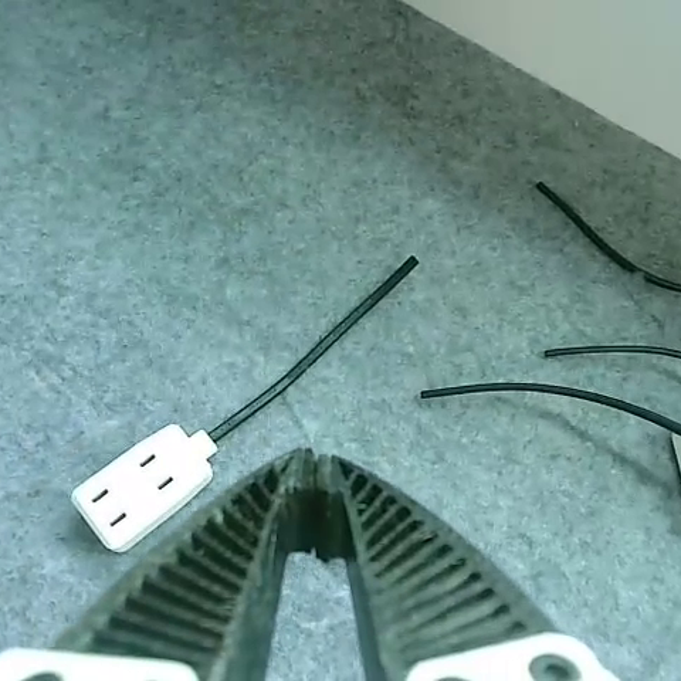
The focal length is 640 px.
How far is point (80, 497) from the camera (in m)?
0.247
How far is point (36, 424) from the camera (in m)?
0.268
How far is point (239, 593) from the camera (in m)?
0.087
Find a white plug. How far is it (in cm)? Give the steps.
Location: (159, 474)
Edges: (126, 451), (174, 513)
Size in pixels = sqrt((174 - 126)^2 + (513 - 451)^2) = 78 px
Actual size ≈ 3.1 cm
Distance = focal length * actual size / size in pixels = 640 * 3.1 / 78 = 25.4 cm
